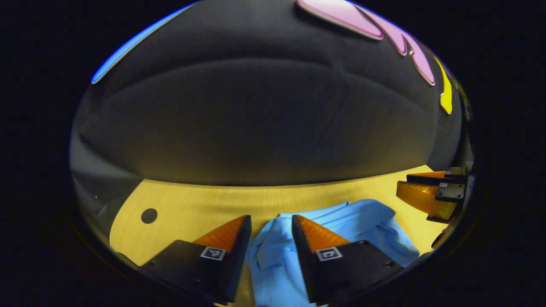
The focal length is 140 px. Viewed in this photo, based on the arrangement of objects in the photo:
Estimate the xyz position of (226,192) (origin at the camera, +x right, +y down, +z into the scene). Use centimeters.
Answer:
(-10.4, 8.6, 26.9)

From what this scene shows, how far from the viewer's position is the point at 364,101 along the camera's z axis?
0.126m

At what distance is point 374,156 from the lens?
8.63 inches

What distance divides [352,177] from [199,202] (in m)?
0.348

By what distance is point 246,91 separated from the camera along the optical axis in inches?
4.57

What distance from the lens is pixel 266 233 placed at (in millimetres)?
190

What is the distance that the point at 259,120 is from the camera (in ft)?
0.475

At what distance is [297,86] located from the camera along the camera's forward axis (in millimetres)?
115

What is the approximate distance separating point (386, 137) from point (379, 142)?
0.055 ft

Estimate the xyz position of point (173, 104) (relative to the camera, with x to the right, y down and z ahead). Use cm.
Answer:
(-11.3, -6.5, 11.1)

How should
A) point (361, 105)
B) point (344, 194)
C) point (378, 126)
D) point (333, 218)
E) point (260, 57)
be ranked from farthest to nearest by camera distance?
1. point (344, 194)
2. point (333, 218)
3. point (378, 126)
4. point (361, 105)
5. point (260, 57)

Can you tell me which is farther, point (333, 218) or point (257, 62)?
point (333, 218)

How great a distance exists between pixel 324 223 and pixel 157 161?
0.330 m

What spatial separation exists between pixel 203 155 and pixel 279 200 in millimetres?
169

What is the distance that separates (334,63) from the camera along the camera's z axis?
0.093 metres

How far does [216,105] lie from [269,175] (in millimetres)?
160

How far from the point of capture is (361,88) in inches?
4.48

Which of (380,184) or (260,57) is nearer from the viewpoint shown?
(260,57)

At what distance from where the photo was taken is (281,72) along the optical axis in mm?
102

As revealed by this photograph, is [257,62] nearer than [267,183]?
Yes

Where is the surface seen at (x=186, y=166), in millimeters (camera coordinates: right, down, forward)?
(-157, 20, 205)

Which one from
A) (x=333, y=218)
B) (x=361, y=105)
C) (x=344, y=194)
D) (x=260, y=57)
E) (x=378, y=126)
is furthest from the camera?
(x=344, y=194)

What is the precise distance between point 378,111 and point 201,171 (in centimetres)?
29.8
